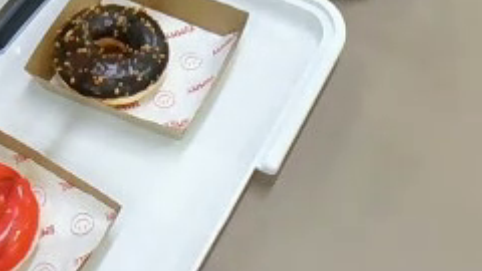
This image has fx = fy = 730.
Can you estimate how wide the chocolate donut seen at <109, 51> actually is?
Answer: About 8.8 centimeters across.
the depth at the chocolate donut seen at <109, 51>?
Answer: Roughly 57.3 centimeters.
